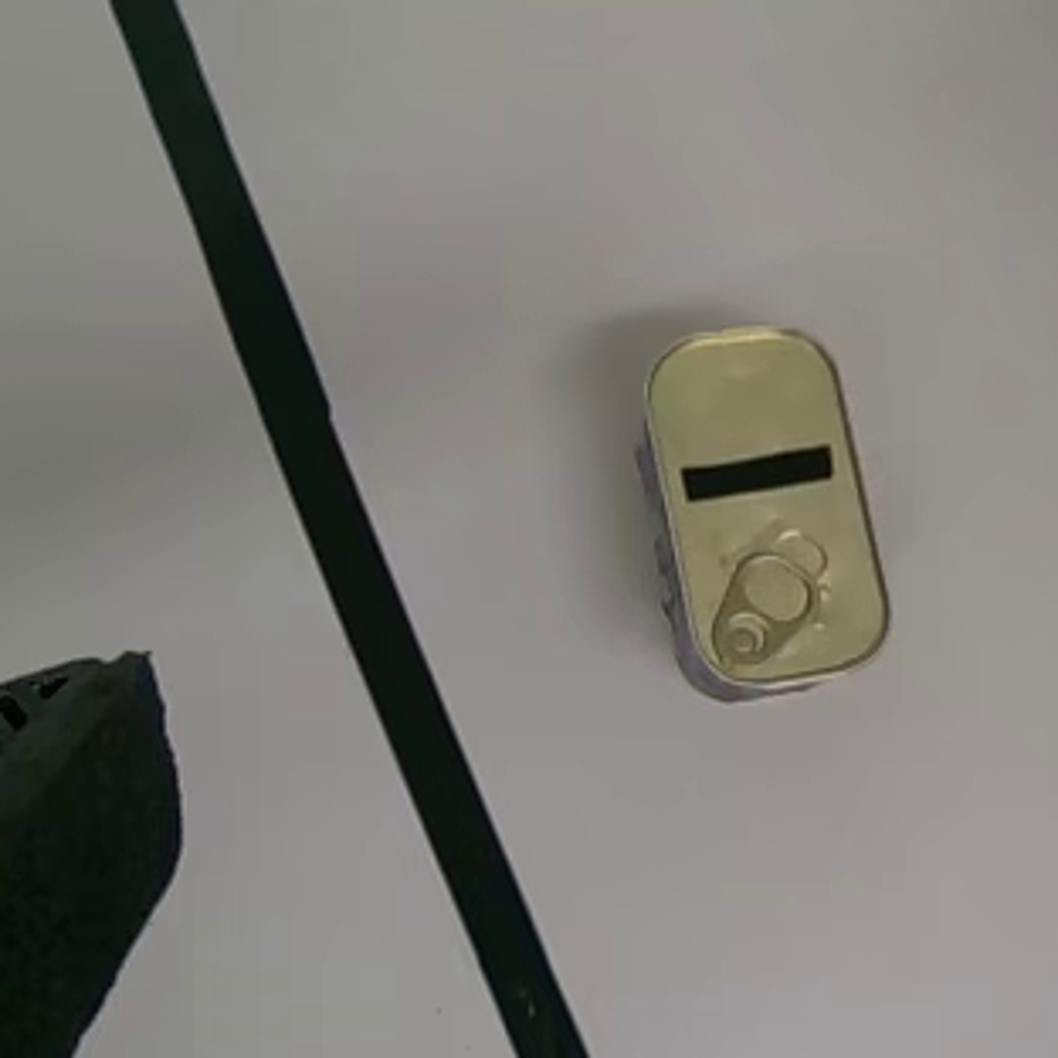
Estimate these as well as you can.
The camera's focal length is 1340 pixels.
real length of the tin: 10.2 cm
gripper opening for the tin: 5.9 cm
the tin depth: 37.3 cm
